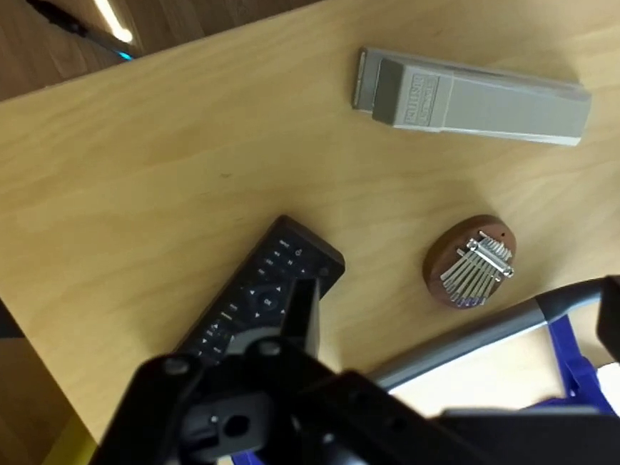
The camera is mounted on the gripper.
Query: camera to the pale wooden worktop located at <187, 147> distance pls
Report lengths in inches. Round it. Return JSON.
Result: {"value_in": 13}
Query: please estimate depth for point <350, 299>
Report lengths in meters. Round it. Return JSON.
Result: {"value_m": 0.38}
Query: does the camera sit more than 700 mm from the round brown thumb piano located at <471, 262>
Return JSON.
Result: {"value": false}
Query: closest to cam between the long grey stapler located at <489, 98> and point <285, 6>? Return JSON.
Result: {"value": "long grey stapler located at <489, 98>"}
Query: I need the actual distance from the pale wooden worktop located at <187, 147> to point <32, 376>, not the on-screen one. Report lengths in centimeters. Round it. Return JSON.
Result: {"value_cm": 123}
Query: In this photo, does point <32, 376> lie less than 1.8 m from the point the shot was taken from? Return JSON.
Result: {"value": true}
